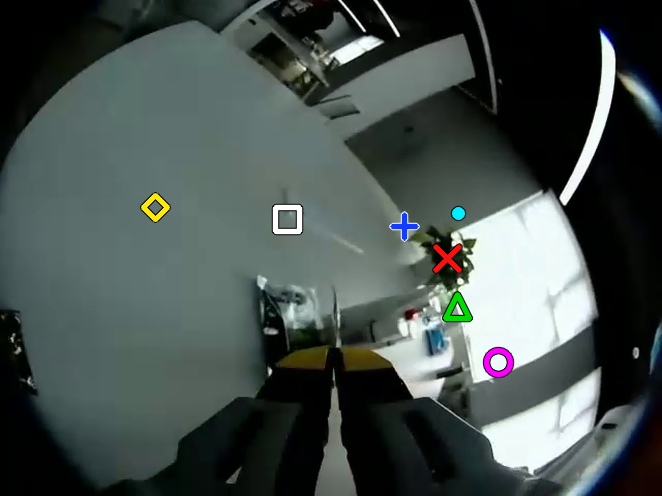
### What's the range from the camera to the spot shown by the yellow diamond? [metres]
0.16 meters from the camera.

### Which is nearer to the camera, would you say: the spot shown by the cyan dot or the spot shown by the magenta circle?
It looks like the spot shown by the magenta circle is nearer.

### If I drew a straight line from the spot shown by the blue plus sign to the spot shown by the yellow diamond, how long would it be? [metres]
Looks like 1.44 meters.

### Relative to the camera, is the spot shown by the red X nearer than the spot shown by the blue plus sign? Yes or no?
yes

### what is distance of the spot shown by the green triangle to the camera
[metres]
2.10 meters.

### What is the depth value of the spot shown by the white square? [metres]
It's roughly 0.36 meters from the lens.

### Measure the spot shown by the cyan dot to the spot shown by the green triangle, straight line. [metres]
It comes to 1.08 meters.

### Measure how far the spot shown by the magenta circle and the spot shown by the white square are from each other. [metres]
Around 2.58 meters, point to point.

